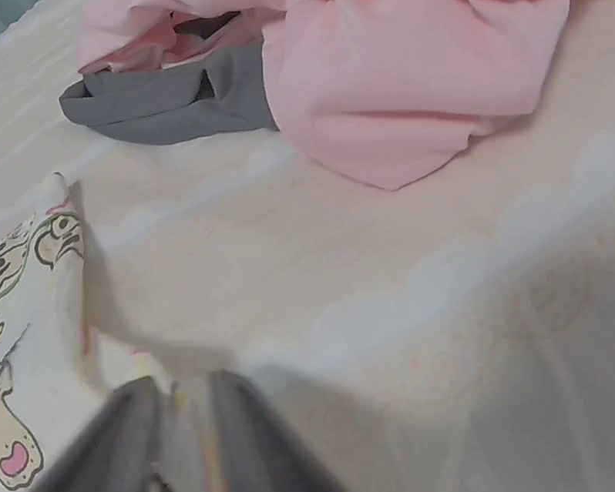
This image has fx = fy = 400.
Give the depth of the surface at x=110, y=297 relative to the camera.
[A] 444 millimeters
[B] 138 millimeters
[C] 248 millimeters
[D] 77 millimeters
[B] 138 millimeters
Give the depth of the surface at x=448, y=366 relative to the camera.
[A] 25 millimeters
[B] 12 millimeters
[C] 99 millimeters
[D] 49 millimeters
[C] 99 millimeters
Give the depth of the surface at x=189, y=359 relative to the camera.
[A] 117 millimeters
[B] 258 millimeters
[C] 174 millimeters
[A] 117 millimeters
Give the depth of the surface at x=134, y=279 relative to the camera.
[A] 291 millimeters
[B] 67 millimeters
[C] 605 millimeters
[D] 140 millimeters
[D] 140 millimeters
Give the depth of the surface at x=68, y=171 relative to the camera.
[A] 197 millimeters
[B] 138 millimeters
[A] 197 millimeters
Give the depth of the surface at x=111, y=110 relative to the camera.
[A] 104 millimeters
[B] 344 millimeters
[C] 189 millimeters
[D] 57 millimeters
[C] 189 millimeters
